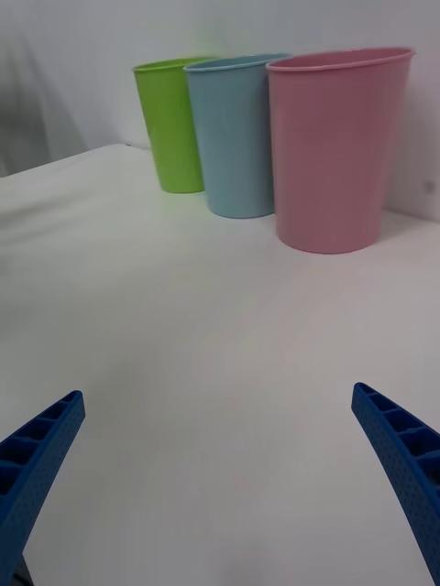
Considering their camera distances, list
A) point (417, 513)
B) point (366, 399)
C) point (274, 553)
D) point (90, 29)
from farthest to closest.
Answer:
point (90, 29) → point (274, 553) → point (366, 399) → point (417, 513)

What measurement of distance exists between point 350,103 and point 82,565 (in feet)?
1.520

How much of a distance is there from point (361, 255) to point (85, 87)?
1042 millimetres

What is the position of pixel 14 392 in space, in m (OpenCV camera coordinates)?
(-0.201, 0.096, 0.355)

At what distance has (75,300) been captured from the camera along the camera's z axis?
1.541 ft

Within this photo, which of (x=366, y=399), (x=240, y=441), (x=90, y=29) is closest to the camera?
(x=366, y=399)

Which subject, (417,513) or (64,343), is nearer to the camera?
(417,513)

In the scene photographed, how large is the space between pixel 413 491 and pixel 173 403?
0.253m

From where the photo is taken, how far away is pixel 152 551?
232 mm

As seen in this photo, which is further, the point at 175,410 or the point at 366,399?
the point at 175,410

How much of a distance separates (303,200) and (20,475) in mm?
439

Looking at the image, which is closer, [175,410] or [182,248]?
[175,410]

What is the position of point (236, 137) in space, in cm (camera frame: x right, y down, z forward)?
(3.0, -23.1, 52.3)

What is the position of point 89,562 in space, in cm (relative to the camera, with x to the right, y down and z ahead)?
(-8.2, 17.3, 23.1)

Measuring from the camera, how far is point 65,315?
0.447 m

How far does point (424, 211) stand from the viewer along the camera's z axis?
0.533m

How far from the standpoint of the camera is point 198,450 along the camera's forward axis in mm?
285

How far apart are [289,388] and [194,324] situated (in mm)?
133

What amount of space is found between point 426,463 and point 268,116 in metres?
0.508

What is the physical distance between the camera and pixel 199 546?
9.11 inches

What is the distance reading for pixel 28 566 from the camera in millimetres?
233

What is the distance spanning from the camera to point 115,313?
43.8 cm

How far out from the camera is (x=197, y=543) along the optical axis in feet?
0.763
